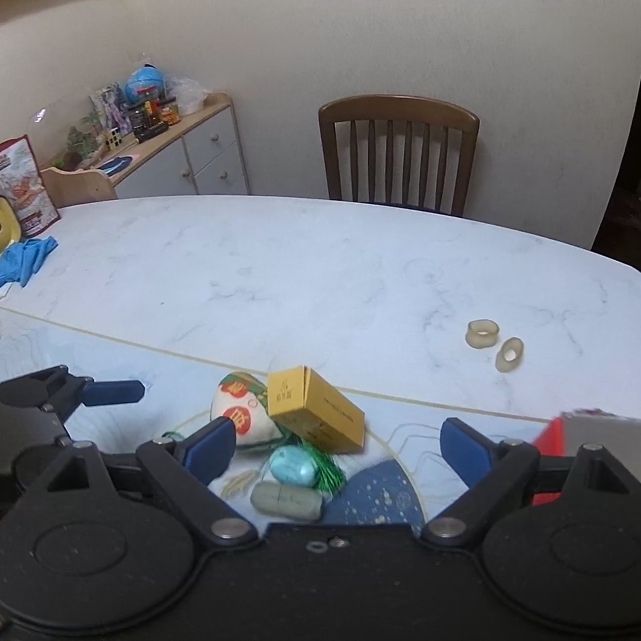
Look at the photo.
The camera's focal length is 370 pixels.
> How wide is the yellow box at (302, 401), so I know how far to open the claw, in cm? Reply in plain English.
A grasp on the yellow box at (302, 401) requires a jaw opening of about 4.2 cm.
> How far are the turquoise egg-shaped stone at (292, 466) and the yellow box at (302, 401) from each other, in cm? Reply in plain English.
The estimated distance from the yellow box at (302, 401) to the turquoise egg-shaped stone at (292, 466) is 6.0 cm.
